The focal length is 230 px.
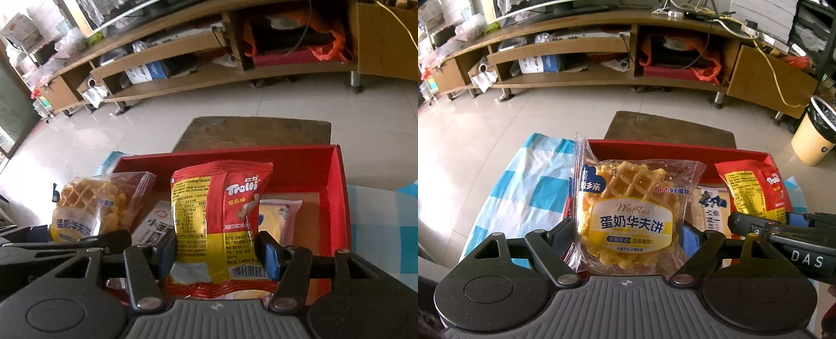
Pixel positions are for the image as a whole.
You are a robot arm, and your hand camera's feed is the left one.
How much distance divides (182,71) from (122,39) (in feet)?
0.989

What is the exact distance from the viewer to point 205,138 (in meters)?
0.423

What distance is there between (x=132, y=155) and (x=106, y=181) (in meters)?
0.132

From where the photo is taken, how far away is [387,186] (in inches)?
18.46

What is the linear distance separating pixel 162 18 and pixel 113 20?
14.04 inches

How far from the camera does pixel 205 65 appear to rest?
0.920 m

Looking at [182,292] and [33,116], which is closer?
[182,292]

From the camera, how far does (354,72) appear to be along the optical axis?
2.112 feet

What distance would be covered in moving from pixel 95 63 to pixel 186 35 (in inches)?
21.59

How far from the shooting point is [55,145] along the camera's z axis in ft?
4.564

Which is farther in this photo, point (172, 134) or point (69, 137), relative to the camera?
point (69, 137)

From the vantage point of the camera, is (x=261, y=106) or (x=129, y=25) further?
(x=129, y=25)

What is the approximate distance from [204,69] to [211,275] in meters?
0.916

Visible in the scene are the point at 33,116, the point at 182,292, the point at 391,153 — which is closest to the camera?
the point at 182,292

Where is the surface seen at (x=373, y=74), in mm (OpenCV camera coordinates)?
(511, -310, 545)

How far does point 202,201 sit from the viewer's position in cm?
13.2

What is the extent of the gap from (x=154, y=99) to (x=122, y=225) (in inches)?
41.60

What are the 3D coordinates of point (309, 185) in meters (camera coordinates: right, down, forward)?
(0.120, 0.017, 0.258)

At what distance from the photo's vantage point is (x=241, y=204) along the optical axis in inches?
4.90

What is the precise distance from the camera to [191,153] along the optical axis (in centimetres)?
27.4

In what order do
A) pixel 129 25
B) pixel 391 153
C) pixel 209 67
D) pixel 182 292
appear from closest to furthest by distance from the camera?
pixel 182 292 < pixel 391 153 < pixel 209 67 < pixel 129 25

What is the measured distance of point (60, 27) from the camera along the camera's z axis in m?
1.117

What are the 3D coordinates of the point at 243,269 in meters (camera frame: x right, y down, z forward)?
(0.018, 0.054, 0.115)
